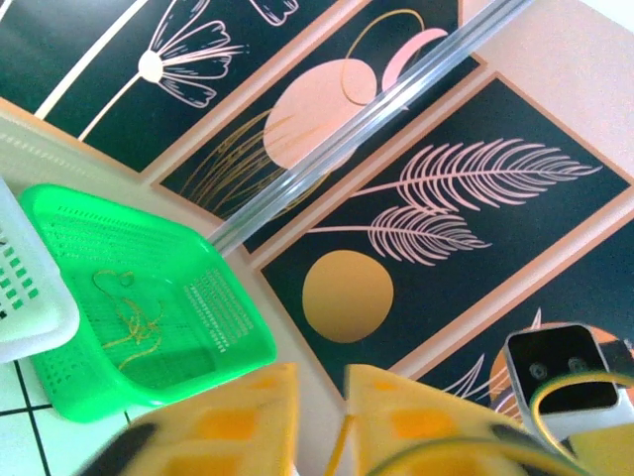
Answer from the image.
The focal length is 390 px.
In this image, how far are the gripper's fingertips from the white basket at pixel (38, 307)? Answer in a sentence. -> The white basket at pixel (38, 307) lies roughly 30.3 cm from the fingertips.
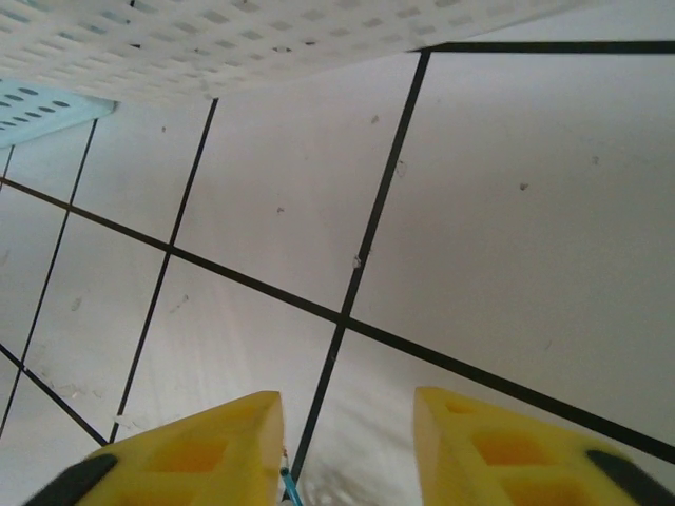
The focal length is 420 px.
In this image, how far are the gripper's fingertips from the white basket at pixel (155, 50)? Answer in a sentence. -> The white basket at pixel (155, 50) lies roughly 11.9 cm from the fingertips.
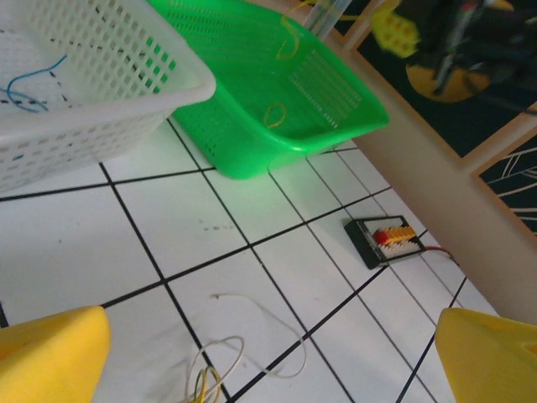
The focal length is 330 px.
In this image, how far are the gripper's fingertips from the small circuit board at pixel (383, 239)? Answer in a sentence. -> The small circuit board at pixel (383, 239) lies roughly 38.2 cm from the fingertips.
